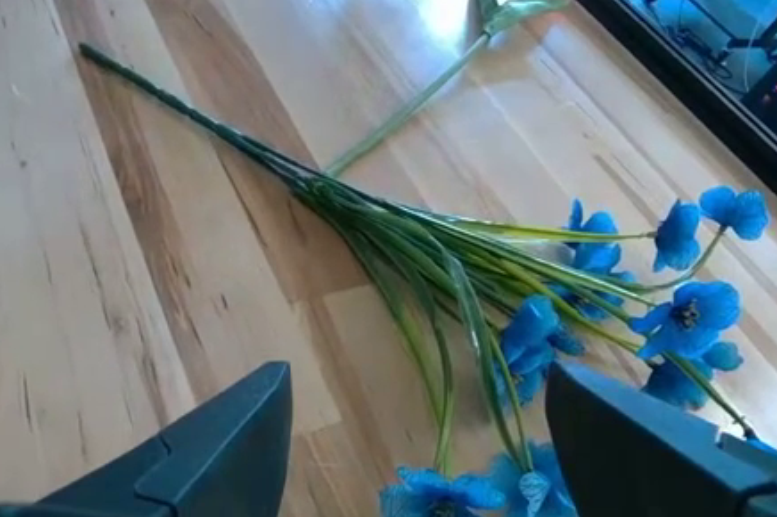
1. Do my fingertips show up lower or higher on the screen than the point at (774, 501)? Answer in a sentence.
In the picture, the fingertips appear higher than the point at (774, 501).
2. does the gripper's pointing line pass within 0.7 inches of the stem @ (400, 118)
No.
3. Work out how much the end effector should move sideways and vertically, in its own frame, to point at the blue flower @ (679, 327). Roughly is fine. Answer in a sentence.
Move 4 inches right and 1 inch down.
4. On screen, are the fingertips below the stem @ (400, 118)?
Yes.
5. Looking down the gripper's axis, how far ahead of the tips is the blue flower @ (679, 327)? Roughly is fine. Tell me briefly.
Roughly 3 inches ahead of the tips.
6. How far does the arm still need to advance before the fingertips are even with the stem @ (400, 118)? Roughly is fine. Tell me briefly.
About 9 inches, forward only.
